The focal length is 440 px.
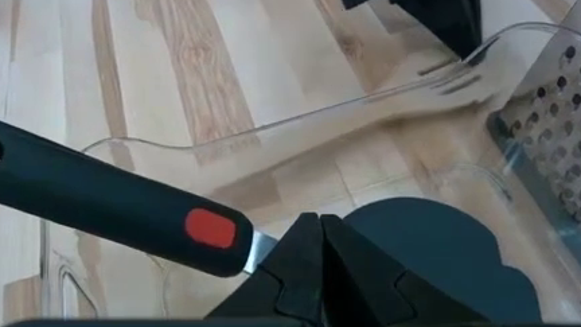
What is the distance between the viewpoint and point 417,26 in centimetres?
36.5

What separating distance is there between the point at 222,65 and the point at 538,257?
0.842ft

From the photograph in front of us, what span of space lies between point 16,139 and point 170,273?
143mm

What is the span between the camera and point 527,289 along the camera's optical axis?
0.241m

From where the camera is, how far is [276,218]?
0.278m

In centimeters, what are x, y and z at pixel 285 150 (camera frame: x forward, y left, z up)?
(30.4, 0.3, 0.9)

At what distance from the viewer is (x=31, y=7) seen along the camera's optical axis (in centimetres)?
39.4

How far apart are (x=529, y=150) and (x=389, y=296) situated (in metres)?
0.255

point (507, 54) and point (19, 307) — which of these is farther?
point (507, 54)

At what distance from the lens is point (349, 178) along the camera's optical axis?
0.291 meters

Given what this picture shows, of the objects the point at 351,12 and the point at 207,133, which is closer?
the point at 207,133

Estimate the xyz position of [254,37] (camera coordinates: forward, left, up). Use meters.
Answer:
(0.364, 0.030, 0.106)

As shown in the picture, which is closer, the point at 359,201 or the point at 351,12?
the point at 359,201

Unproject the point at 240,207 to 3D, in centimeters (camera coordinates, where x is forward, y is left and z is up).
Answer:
(28.3, 3.3, -2.9)

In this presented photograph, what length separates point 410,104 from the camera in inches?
12.67

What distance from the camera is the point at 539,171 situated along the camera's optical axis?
0.274 meters

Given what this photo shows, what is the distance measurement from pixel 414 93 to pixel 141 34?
232mm

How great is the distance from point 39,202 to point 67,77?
242 millimetres

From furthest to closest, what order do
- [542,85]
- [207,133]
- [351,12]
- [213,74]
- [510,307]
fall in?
[351,12] → [213,74] → [207,133] → [542,85] → [510,307]

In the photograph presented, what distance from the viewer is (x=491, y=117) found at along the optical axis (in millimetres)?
308

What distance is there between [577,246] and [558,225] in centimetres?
1.5

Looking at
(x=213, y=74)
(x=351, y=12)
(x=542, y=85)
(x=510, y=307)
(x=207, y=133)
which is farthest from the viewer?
(x=351, y=12)

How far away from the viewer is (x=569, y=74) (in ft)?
0.770
